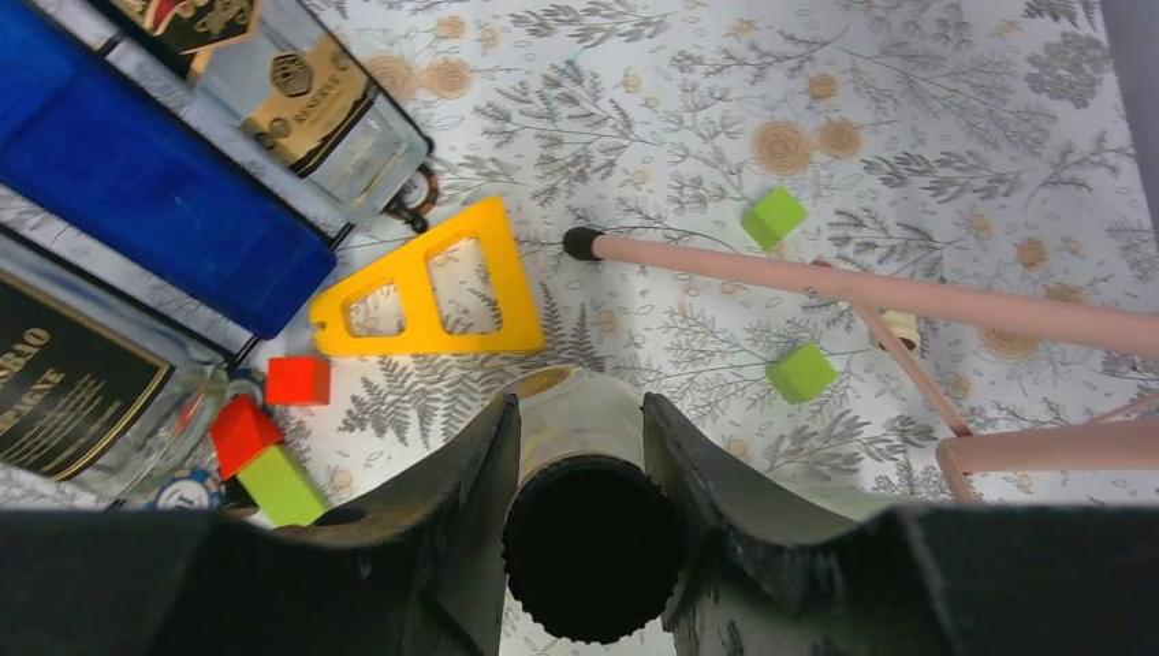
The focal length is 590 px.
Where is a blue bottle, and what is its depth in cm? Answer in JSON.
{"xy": [107, 160], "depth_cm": 24.6}
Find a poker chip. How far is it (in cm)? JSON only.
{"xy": [190, 491], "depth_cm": 32.6}
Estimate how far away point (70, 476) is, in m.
0.258
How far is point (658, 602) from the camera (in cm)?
9.6
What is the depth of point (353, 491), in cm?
33.3
